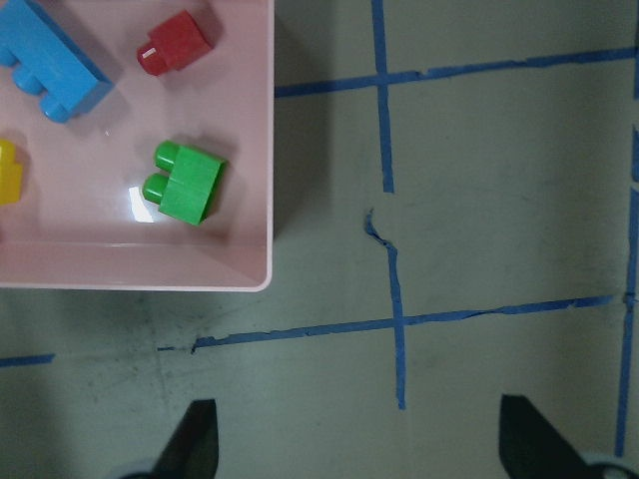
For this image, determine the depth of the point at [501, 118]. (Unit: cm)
42.7 centimetres

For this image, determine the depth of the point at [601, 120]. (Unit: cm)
42.9 centimetres

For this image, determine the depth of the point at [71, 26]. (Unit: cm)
40.2 centimetres

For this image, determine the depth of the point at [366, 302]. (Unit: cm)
46.8 centimetres

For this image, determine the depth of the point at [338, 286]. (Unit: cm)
46.4 centimetres

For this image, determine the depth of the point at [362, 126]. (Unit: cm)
42.7 centimetres

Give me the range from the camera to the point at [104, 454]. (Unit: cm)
50.6 centimetres

